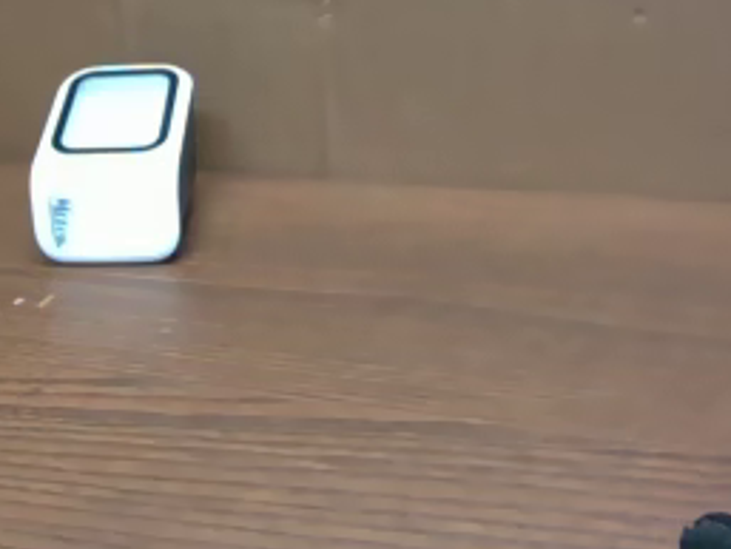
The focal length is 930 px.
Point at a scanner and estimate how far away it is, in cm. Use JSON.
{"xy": [115, 163], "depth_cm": 54.3}
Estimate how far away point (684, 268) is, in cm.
50.5
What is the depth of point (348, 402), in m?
0.42
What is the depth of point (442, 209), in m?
0.59
